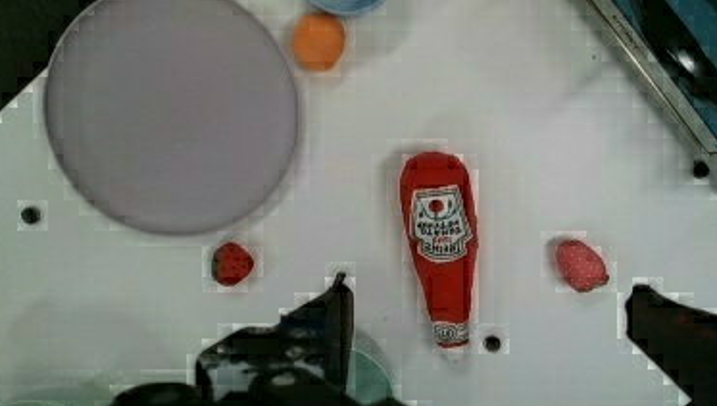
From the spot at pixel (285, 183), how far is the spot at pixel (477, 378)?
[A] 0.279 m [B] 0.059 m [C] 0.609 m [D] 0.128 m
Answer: A
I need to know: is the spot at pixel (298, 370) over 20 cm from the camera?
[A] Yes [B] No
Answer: B
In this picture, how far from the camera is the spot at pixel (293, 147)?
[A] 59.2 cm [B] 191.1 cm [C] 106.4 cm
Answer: A
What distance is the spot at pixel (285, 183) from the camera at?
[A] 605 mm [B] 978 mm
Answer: A
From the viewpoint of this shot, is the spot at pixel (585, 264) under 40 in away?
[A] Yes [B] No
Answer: A
